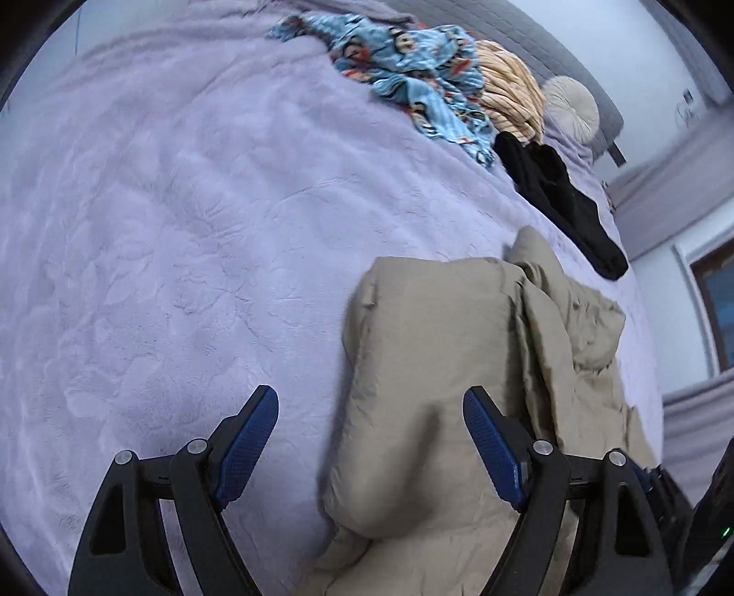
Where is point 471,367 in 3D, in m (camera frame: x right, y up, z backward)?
(0.067, -0.035, -0.173)

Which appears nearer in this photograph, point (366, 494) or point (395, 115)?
point (366, 494)

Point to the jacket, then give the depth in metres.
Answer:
(441, 349), 0.170 metres

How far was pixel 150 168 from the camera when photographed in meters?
0.16

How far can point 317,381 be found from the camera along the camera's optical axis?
167 mm

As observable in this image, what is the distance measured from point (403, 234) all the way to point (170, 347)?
0.665 ft

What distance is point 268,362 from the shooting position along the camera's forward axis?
0.16 metres

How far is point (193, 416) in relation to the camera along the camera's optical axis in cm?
12.5

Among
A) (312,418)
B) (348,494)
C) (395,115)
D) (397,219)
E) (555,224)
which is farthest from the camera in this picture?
(555,224)

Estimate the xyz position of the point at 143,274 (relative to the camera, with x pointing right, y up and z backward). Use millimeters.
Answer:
(-142, 24, -136)

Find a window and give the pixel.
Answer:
(716, 298)

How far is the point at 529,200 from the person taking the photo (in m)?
0.41

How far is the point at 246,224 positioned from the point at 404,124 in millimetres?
257

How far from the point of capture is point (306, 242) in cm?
20.1

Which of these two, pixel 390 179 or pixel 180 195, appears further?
pixel 390 179

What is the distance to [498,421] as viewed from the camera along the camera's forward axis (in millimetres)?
86

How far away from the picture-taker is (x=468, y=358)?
0.573 feet

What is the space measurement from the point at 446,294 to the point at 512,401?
0.09 meters

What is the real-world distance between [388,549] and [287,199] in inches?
9.98
